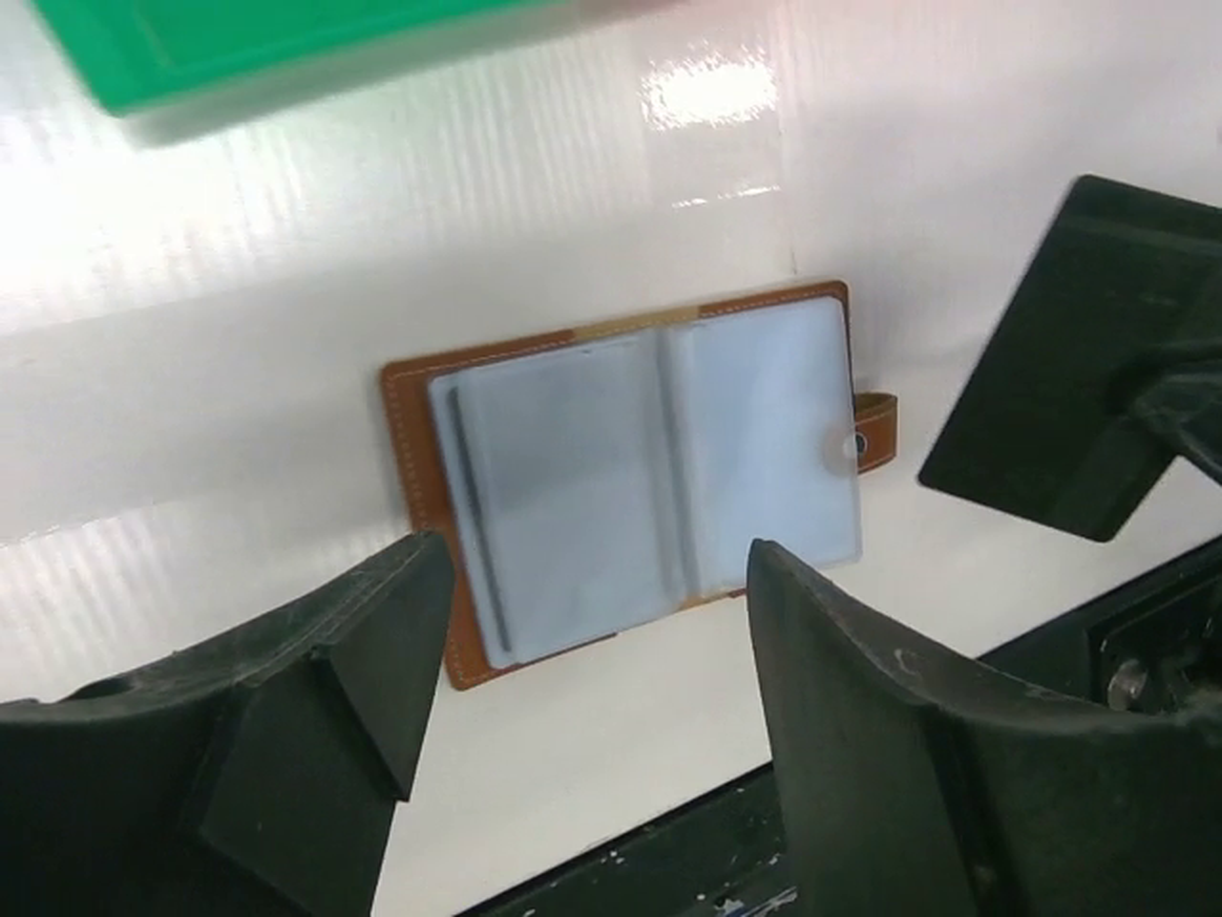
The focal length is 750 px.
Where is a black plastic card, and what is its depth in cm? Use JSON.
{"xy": [1041, 444], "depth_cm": 18.6}
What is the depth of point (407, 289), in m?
0.204
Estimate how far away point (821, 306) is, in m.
0.251
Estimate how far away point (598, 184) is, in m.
0.218
